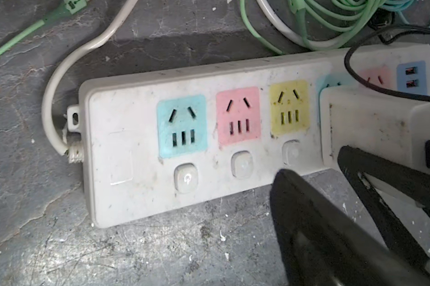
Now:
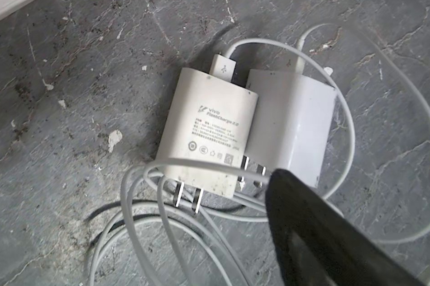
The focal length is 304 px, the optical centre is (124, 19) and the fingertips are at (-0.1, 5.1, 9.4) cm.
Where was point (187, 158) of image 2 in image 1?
out of view
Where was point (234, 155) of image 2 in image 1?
out of view
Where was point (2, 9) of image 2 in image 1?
[242, 192]
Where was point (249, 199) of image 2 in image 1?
out of view
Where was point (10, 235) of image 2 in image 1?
out of view
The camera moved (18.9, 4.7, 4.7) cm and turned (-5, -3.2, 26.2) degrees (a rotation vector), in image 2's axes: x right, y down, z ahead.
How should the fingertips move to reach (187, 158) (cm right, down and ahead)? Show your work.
Match in image 1: out of view, so can't triangulate
Estimated depth ≈ 17.1 cm
Right of the camera ≈ 3.5 cm
Down from the camera ≈ 7.3 cm
From the fingertips = (right, down, depth) - fingertips = (3.5, 7.3, 17.1) - (-0.1, 5.1, 9.4) = (3.6, 2.2, 7.7) cm
Between the fingers? no
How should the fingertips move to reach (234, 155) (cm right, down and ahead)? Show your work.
Match in image 1: out of view, so can't triangulate
Estimated depth ≈ 17.6 cm
Right of the camera ≈ 6.4 cm
Down from the camera ≈ 7.4 cm
From the fingertips = (right, down, depth) - fingertips = (6.4, 7.4, 17.6) - (-0.1, 5.1, 9.4) = (6.5, 2.3, 8.2) cm
Between the fingers? no
